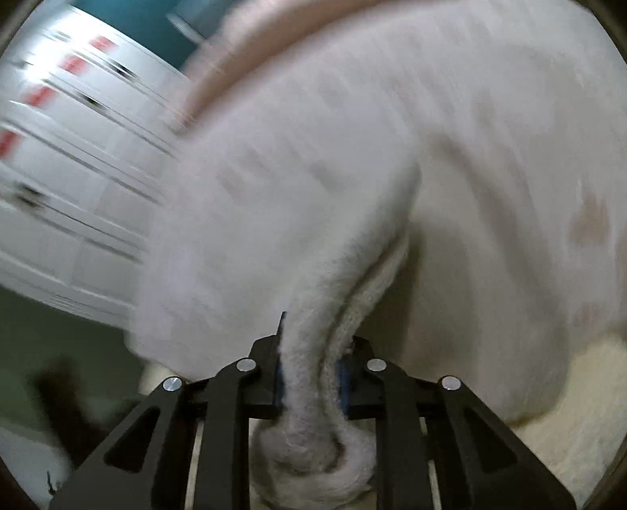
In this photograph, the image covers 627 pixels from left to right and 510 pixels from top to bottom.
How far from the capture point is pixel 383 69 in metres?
0.333

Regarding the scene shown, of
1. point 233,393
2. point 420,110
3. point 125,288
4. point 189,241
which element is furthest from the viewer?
point 125,288

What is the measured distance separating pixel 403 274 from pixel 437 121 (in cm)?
19.7

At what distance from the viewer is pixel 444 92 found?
0.246 metres

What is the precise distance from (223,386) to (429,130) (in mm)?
311

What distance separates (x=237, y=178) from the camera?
456 mm

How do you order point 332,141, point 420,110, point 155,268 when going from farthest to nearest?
point 155,268
point 332,141
point 420,110

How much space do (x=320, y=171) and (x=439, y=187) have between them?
16.4 cm

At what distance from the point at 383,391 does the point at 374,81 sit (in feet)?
1.443

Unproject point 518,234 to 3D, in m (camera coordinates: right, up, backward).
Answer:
(0.177, 0.018, -0.157)

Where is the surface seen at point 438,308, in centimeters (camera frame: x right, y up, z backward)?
(10.4, -4.4, -18.3)

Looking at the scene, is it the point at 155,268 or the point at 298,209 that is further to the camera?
the point at 155,268

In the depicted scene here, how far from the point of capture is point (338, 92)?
1.238ft

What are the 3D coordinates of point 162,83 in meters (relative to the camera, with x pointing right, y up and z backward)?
(-1.223, 1.391, -1.348)

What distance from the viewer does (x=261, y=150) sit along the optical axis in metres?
0.443

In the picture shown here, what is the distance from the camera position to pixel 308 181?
329mm

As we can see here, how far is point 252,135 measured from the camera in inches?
19.74

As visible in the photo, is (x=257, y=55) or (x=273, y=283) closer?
(x=273, y=283)

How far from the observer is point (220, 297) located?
0.351 metres

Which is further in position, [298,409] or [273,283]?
[273,283]

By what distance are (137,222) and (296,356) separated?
1562mm

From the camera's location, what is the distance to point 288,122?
0.429 meters

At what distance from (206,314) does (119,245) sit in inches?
47.72
